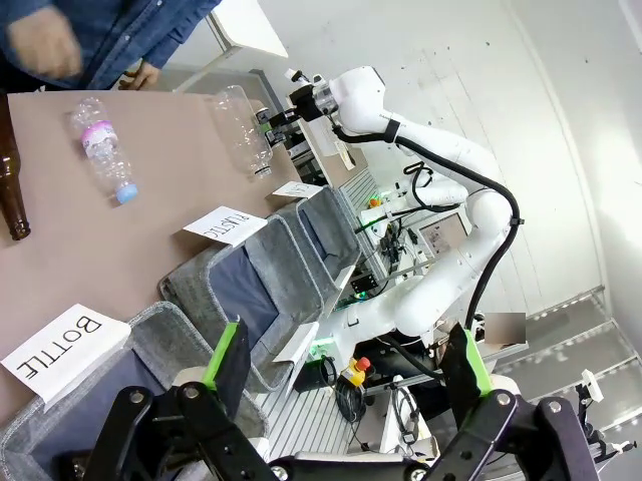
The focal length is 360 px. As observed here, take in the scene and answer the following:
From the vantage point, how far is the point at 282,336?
2.291 ft

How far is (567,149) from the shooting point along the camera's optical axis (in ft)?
9.796

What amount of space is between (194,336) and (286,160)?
778 mm

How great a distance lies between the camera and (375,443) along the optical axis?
112.5cm

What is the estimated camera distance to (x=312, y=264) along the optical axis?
0.797 m

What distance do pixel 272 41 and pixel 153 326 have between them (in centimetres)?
147.3

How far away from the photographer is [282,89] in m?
3.540

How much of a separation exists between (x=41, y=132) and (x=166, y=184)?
0.808ft

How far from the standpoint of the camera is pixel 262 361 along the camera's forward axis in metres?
0.623

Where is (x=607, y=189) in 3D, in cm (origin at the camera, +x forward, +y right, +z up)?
(262.7, 267.2, 52.4)

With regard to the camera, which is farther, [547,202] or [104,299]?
[547,202]

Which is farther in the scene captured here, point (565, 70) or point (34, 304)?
point (565, 70)

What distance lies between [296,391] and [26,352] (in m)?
0.763

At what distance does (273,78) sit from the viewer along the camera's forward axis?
11.525 feet

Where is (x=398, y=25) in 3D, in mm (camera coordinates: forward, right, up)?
(3018, 748, 2129)

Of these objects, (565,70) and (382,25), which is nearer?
(565,70)

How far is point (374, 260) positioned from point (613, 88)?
2.264 meters

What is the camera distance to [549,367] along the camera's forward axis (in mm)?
3182

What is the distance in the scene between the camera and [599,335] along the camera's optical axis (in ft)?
10.200

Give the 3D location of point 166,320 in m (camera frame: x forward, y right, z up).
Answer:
(0.412, -0.190, -0.091)

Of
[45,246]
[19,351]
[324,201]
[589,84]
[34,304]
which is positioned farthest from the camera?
[589,84]

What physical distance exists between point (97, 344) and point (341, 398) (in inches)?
36.59

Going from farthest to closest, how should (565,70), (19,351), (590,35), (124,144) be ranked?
(565,70), (590,35), (124,144), (19,351)
